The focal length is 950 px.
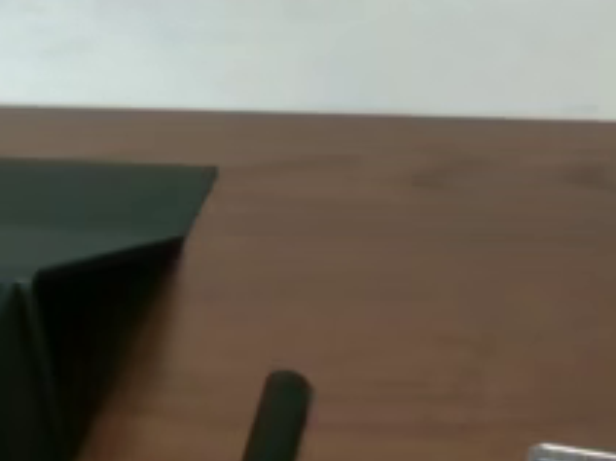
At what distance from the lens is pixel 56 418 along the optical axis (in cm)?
34.5

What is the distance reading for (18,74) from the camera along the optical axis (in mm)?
654

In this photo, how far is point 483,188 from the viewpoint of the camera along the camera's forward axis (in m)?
0.538

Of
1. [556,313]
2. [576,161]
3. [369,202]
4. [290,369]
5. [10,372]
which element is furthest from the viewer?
[576,161]

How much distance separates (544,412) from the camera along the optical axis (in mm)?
368

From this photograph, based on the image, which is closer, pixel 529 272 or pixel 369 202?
pixel 529 272

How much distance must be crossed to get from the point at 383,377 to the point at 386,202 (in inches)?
6.17

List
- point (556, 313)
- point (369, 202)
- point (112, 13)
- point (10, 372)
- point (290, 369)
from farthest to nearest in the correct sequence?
point (112, 13) > point (369, 202) > point (556, 313) > point (290, 369) > point (10, 372)

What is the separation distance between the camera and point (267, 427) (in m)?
0.357

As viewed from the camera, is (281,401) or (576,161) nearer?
(281,401)

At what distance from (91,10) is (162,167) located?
131mm

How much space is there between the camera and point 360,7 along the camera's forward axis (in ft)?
1.972

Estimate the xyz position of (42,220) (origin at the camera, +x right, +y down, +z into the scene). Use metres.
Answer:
(-0.138, -0.005, 0.518)

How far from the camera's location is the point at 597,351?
0.401 metres

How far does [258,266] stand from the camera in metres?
0.470

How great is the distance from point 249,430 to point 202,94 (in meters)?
0.328

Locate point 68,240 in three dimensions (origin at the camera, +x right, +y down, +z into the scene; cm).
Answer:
(-11.9, 0.5, 49.3)

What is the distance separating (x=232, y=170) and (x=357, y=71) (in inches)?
4.71

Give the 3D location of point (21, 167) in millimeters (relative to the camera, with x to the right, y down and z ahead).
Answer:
(-164, -36, 571)

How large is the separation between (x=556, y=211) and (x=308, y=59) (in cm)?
20.3

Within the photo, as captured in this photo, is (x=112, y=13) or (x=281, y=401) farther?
(x=112, y=13)

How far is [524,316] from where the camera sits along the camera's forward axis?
0.425 metres

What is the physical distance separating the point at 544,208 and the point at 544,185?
30mm
